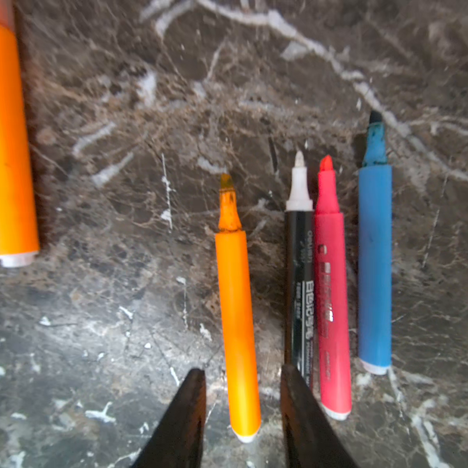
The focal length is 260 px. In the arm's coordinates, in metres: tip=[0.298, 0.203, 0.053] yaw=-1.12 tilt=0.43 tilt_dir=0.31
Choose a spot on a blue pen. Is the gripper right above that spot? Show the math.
Blue pen: pixel (374, 174)
Where the gripper would land: (240, 347)
Error right in the picture ≈ 0.065 m
Error up in the picture ≈ 0.076 m
Picture right, in the arm's axes = (cos(yaw), sin(yaw)) = (cos(-1.12), sin(-1.12)) = (0.436, -0.900)
Picture up, in the arm's axes = (-sin(yaw), cos(yaw)) = (0.900, 0.436)
Move = error right · picture right + error up · picture up = 0.065 · (0.436, -0.900) + 0.076 · (0.900, 0.436) = (0.097, -0.025) m
New position = tip + move = (0.298, 0.203) + (0.097, -0.025) = (0.395, 0.178) m
Length of the move = √(0.097² + (-0.025)²) = 0.100 m
Lined up (within 0.02 m)? 0.100 ≥ 0.02, so no
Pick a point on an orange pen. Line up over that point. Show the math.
Orange pen: pixel (234, 286)
Where the gripper would land: (240, 347)
Error right in the picture ≈ -0.003 m
Error up in the picture ≈ 0.027 m
Picture right, in the arm's axes = (cos(yaw), sin(yaw)) = (cos(-1.12), sin(-1.12)) = (0.436, -0.900)
Picture up, in the arm's axes = (-sin(yaw), cos(yaw)) = (0.900, 0.436)
Move = error right · picture right + error up · picture up = -0.003 · (0.436, -0.900) + 0.027 · (0.900, 0.436) = (0.023, 0.014) m
New position = tip + move = (0.298, 0.203) + (0.023, 0.014) = (0.321, 0.217) m
Length of the move = √(0.023² + 0.014²) = 0.027 m
Lined up before the move (within 0.02 m)? 0.027 ≥ 0.02, so no
